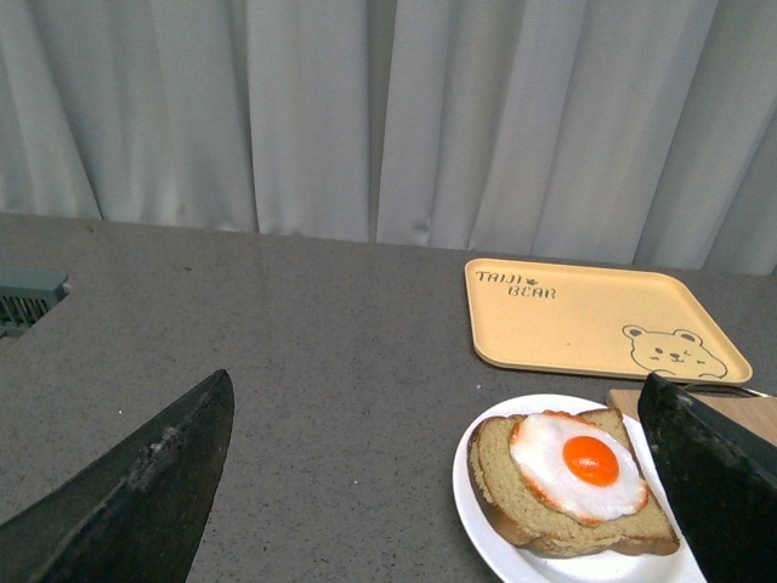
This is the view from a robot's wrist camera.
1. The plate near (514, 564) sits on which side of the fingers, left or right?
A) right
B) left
A
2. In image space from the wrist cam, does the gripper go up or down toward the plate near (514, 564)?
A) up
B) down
B
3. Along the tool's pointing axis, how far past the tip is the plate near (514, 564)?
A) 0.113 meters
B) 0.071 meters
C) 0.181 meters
A
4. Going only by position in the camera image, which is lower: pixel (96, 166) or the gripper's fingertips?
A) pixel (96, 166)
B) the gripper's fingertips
B
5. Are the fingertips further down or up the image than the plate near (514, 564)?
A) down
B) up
B
